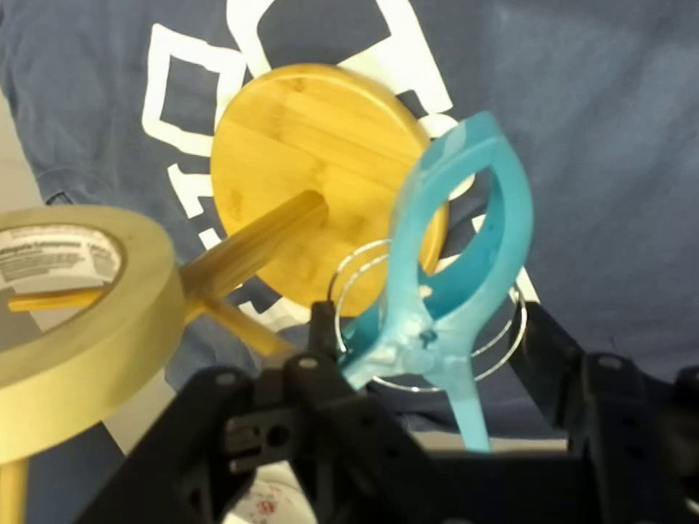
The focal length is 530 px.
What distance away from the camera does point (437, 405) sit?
351 mm

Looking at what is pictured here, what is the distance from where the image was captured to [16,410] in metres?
0.121

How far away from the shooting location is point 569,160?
0.865 feet

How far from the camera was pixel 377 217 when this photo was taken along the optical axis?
1.006 ft

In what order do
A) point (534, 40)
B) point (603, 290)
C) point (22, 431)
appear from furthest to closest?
1. point (603, 290)
2. point (534, 40)
3. point (22, 431)

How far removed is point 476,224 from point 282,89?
13.2 cm

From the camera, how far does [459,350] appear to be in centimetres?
15.2

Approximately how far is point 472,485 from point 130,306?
0.100 meters

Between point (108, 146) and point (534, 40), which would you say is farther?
point (108, 146)

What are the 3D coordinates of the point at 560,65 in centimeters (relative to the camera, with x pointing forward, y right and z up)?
(24.8, 9.5, 8.9)

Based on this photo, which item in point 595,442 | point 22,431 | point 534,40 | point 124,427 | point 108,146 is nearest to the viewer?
point 595,442

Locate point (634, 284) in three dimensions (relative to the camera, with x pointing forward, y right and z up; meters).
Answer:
(0.275, 0.142, -0.011)

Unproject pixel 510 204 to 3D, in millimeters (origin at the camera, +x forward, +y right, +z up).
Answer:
(141, 42, 15)

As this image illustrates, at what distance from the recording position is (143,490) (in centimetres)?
8.4

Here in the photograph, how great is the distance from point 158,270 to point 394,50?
0.181m

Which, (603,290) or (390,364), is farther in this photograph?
(603,290)

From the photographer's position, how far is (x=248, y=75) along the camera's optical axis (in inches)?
12.56

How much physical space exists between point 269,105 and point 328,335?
20.6cm

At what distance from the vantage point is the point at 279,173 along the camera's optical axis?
323mm

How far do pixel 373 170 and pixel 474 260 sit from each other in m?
0.152

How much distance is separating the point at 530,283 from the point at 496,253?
0.543ft

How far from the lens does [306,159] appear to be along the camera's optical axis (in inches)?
12.23

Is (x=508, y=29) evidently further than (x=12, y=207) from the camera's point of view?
No
